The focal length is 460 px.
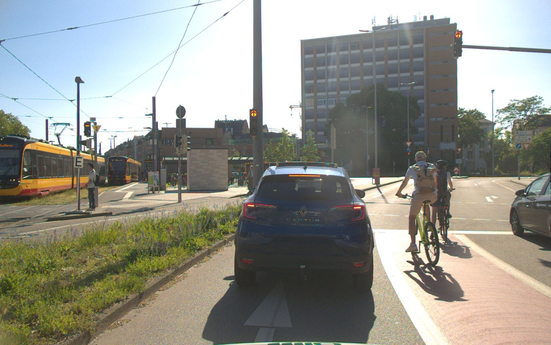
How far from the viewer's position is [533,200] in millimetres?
10373

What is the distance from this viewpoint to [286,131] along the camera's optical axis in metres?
52.9

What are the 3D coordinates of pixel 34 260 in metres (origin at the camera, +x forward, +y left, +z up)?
(6.39, 3.39, -1.19)

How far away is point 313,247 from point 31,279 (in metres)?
3.38

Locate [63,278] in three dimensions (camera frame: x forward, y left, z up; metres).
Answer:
(5.61, 2.62, -1.26)

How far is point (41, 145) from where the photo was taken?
2771 cm

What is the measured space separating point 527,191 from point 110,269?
9.23m

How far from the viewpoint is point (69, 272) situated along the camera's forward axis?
5.83 meters

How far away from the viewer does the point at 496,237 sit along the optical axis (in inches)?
416

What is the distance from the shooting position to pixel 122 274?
236 inches

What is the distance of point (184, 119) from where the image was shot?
75.6 ft

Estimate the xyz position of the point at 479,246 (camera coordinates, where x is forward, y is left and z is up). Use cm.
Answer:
(942, -407, -148)

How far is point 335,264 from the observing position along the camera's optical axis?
17.9 feet

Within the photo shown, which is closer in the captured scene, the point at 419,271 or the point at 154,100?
the point at 419,271

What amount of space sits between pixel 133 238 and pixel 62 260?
143cm

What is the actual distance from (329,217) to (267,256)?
2.85ft

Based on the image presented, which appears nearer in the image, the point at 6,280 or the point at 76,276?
the point at 6,280

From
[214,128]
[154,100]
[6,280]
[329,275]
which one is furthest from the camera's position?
[214,128]

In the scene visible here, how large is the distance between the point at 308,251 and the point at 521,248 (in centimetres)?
580

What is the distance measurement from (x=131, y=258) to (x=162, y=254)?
0.67 m

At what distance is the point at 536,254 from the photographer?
851 centimetres

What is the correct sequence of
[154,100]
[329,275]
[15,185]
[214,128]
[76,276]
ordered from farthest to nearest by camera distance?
[214,128], [154,100], [15,185], [329,275], [76,276]
